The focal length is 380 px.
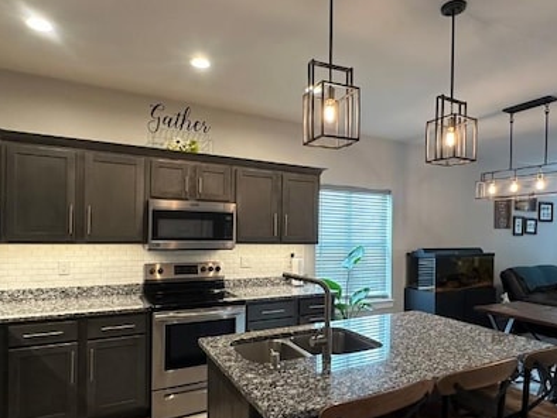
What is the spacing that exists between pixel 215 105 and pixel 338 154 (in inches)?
67.4

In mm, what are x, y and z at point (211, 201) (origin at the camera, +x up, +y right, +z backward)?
(61, -651, -3803)

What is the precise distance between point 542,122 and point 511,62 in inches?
74.9

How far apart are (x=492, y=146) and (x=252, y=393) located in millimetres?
5588

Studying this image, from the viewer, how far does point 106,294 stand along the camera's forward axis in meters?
3.56

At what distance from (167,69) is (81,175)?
1.14 metres

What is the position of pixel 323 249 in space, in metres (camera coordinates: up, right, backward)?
(-0.53, 0.58, -4.89)

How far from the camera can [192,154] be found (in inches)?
148

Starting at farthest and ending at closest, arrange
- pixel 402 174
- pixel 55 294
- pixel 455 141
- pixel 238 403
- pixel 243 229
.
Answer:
pixel 402 174, pixel 243 229, pixel 55 294, pixel 455 141, pixel 238 403

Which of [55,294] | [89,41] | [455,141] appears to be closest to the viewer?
[455,141]

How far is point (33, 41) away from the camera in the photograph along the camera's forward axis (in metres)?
2.85

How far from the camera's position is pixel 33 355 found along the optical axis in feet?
9.01

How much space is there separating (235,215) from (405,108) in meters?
2.08

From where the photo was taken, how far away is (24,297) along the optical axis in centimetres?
325

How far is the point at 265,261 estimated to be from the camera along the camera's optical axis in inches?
171

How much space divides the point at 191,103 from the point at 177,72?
0.78 metres

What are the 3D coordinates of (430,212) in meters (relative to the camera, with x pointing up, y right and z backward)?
(-0.07, 2.33, -5.80)

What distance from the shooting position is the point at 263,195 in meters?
4.10

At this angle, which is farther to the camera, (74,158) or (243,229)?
(243,229)

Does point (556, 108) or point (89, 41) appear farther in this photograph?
point (556, 108)

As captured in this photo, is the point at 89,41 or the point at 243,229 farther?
the point at 243,229

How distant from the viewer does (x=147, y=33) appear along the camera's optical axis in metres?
2.68

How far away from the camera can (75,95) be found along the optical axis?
363 cm
